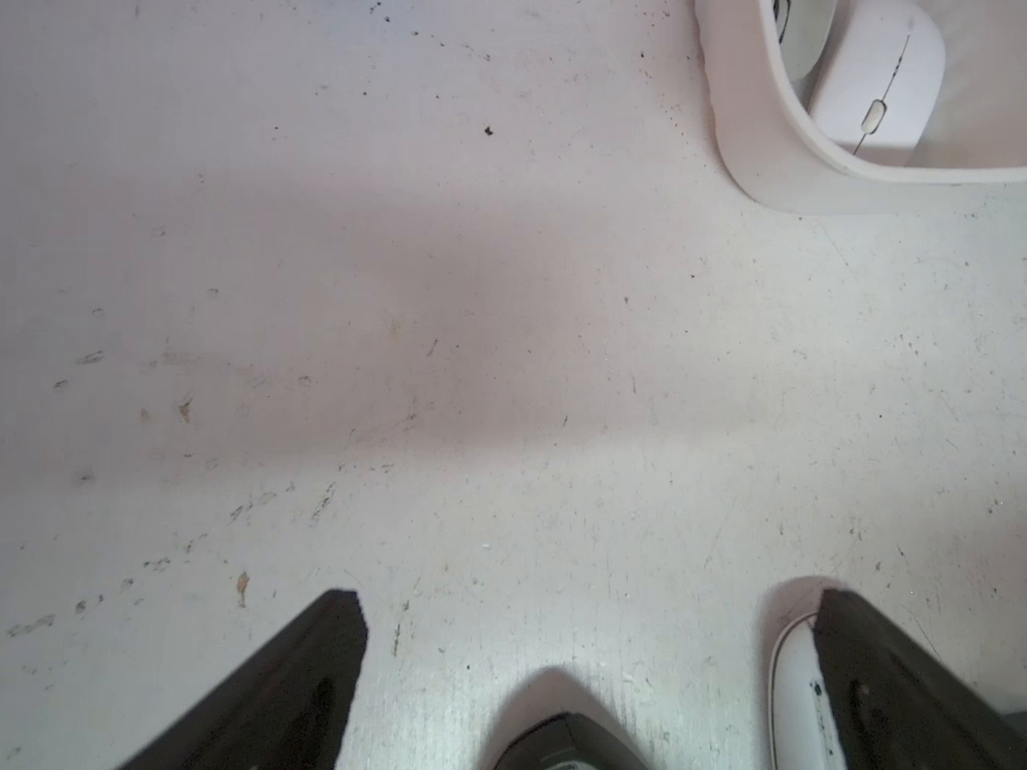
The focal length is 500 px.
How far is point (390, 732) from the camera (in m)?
0.18
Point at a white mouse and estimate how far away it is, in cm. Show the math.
Pixel: (881, 65)
Opposite edges: (823, 57), (937, 95)
Apparent span = sqrt((937 - 823)**2 + (95 - 57)**2) = 120 px
Actual span ~ 5.9 cm
Depth = focal length * actual span / apparent span = 500 * 5.9 / 120 = 24.6 cm
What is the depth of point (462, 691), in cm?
18.7
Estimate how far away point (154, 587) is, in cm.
17.0
